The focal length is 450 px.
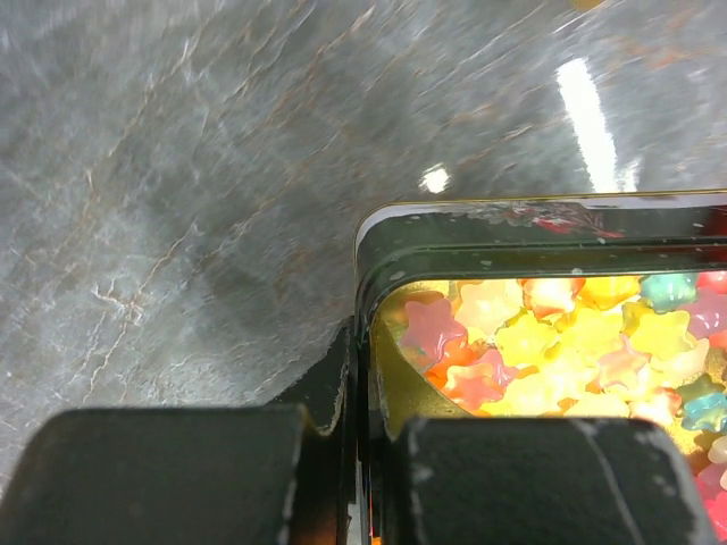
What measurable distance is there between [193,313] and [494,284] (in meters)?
0.127

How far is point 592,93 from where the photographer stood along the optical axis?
21.0cm

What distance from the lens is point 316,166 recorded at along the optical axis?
192mm

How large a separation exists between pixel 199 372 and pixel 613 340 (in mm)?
172

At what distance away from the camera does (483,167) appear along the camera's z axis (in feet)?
0.677

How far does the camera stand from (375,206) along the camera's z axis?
20.0 cm

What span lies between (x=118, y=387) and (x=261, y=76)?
0.147 metres

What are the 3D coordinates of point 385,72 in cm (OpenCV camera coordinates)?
(0.7, -8.7, 19.0)

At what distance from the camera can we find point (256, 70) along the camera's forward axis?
0.180 metres

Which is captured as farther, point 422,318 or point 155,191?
point 155,191

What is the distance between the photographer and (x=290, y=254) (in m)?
0.197

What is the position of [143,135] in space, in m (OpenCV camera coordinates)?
(-0.091, -0.056, 0.177)

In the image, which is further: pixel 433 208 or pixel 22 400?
pixel 22 400

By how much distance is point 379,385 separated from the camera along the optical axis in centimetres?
8.9

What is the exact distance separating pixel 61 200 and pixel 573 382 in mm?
211

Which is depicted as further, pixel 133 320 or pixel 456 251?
pixel 133 320

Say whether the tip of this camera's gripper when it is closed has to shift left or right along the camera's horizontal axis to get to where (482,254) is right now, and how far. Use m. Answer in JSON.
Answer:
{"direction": "right", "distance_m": 0.031}

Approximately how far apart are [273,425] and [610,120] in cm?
23.5

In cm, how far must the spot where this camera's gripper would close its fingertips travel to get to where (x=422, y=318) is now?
2.0

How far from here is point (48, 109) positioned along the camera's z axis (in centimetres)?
16.9

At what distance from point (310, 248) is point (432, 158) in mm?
68

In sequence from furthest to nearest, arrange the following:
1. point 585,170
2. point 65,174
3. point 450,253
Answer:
point 585,170
point 65,174
point 450,253

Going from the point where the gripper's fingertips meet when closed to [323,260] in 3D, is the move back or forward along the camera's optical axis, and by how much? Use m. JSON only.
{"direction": "forward", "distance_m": 0.051}

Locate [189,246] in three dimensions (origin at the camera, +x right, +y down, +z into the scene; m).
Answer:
(-0.077, -0.012, 0.188)

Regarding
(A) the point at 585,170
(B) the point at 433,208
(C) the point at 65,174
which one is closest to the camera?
(B) the point at 433,208

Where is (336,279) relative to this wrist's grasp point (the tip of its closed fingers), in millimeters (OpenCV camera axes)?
(-13, -16, 54)

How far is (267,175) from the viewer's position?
18.9 centimetres
